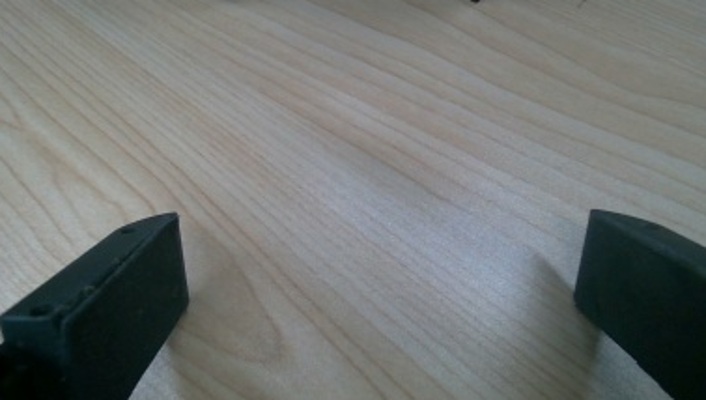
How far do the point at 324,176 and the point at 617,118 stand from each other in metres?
0.089

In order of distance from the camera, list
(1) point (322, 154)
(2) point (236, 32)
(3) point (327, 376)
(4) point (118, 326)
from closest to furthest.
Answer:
(4) point (118, 326), (3) point (327, 376), (1) point (322, 154), (2) point (236, 32)

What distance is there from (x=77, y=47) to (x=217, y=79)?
2.01 inches

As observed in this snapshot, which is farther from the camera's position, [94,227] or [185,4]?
[185,4]

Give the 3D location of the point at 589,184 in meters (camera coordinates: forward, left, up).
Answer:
(0.111, -0.064, 0.004)

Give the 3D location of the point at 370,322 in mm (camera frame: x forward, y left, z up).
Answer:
(94, -4, -28)

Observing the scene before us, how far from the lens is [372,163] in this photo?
113 mm

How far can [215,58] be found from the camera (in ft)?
0.425

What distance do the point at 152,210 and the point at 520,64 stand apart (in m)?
0.119

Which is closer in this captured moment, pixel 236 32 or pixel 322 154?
pixel 322 154

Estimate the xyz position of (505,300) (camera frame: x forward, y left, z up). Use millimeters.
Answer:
(97, -36, -24)

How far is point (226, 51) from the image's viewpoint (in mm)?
131

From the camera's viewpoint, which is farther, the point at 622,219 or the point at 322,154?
the point at 322,154

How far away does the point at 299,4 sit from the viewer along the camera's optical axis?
142mm

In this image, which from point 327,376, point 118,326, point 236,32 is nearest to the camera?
point 118,326

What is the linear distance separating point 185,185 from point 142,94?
37 mm

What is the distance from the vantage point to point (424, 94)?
0.408 feet

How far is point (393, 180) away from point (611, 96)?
0.075 metres

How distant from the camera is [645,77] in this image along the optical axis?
0.129m

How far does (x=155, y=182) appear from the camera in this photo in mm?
109

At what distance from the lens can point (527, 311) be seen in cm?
9.6

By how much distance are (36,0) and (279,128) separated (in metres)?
0.108

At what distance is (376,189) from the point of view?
0.359 ft
